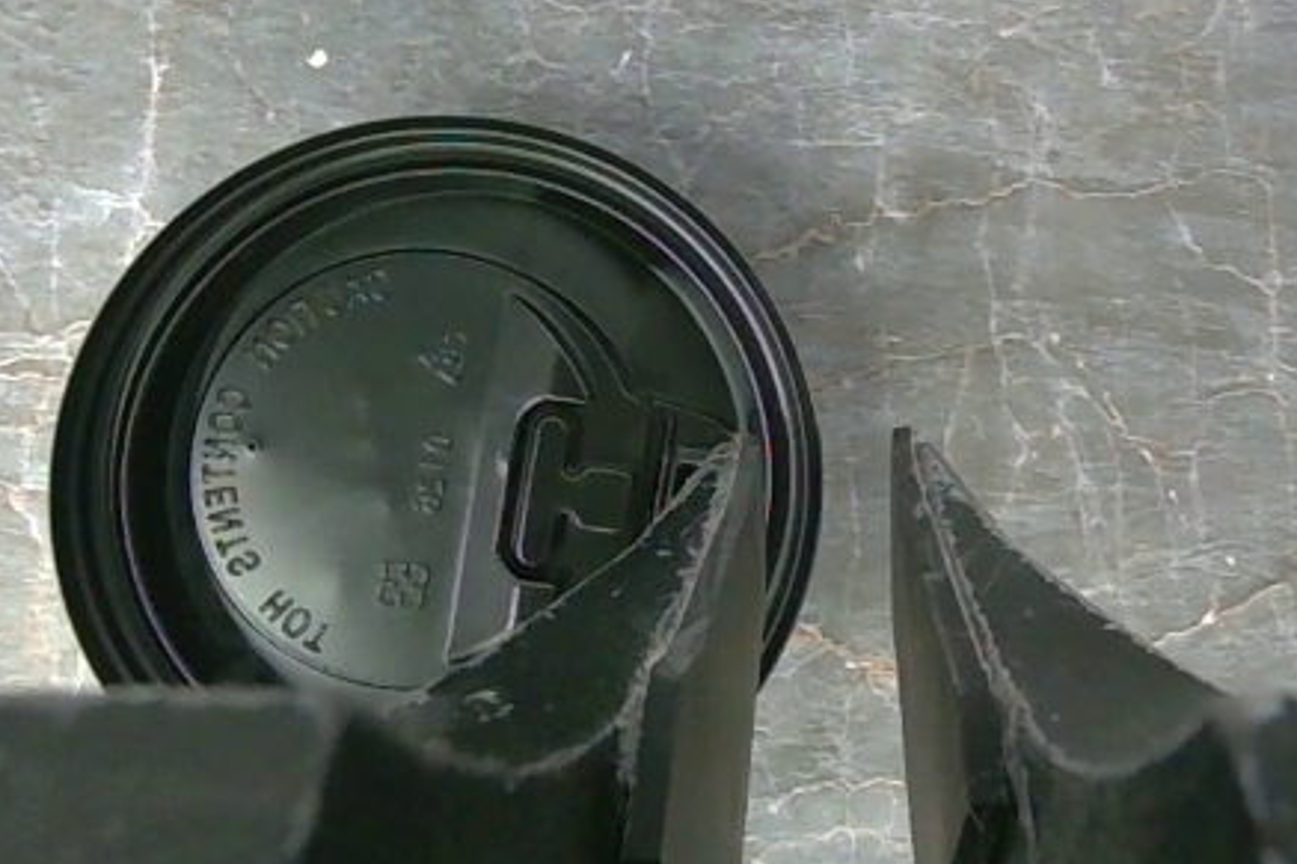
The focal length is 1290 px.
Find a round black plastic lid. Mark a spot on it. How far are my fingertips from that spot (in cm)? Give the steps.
Where the fingertips would meet: at (825, 469), depth ≈ 15.0 cm
Round black plastic lid: at (440, 336), depth ≈ 16.6 cm
Ahead = object depth - fingertip depth = 16.6 - 15.0 = 1.6 cm
Right of the fingertips ≈ -5.0 cm
Down from the fingertips ≈ -1.5 cm
Total distance = √(ahead² + right² + down²) = √(1.6² + (-5.0)² + (-1.5)²) = 5.5 cm
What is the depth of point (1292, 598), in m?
0.21
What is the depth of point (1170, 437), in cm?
20.7
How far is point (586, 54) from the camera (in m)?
0.19
